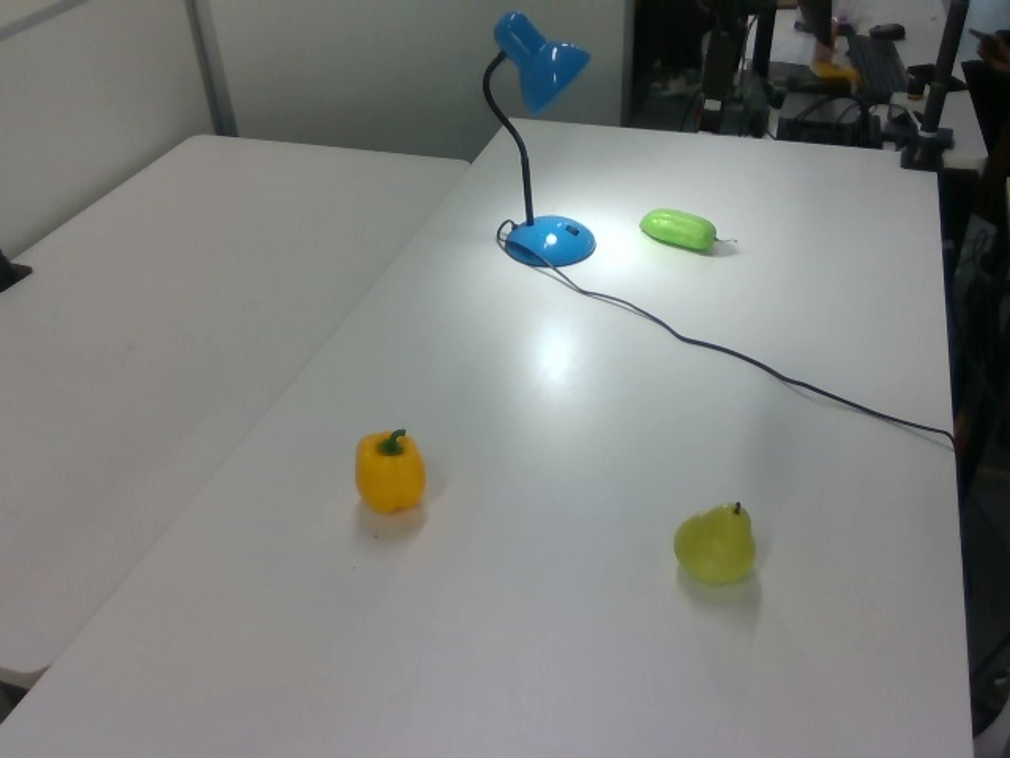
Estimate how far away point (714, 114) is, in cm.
99.4
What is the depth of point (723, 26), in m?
0.962
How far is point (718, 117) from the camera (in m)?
1.002
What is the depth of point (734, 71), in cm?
97.9
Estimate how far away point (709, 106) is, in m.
0.991
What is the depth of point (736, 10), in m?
0.951
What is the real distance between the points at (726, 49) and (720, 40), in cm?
1.1
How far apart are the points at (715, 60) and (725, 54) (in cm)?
1.1
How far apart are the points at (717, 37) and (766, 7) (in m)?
0.066
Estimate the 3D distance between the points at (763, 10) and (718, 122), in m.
0.115
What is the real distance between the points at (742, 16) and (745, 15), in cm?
0.4
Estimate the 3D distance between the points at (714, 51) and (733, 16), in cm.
4.3
